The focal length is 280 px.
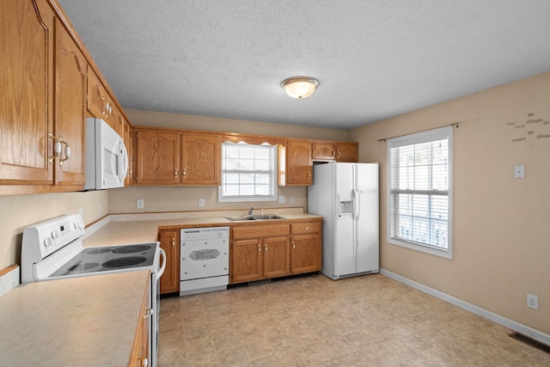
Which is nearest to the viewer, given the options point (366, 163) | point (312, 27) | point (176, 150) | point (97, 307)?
point (97, 307)

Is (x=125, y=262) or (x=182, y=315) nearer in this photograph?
(x=125, y=262)

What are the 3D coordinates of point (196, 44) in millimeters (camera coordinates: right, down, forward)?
(-576, -1021, 2018)

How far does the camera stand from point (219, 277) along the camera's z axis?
11.7 ft

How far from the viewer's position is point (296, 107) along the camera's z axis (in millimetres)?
3637

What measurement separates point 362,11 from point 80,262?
7.83ft

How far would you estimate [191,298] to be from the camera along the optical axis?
335 centimetres

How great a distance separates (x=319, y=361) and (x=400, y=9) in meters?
2.53

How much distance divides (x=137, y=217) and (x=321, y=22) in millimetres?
3294

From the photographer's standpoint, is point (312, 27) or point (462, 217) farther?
point (462, 217)

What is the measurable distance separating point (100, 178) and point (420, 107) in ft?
12.0

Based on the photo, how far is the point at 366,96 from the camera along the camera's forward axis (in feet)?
10.5

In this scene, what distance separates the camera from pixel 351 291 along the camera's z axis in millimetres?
3564

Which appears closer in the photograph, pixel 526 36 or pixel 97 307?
pixel 97 307

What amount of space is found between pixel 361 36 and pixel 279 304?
9.17ft

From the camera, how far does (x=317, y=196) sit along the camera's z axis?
447 cm

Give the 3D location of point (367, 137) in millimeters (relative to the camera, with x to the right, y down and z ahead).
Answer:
(1558, -768, 4641)

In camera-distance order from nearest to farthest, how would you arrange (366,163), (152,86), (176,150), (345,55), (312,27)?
(312,27), (345,55), (152,86), (176,150), (366,163)

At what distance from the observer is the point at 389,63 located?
7.59ft

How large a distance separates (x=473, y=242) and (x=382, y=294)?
1.20 meters

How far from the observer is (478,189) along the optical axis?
3010 millimetres

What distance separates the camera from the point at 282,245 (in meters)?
3.95

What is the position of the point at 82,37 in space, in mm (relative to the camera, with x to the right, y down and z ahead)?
(-1345, -1019, 1919)
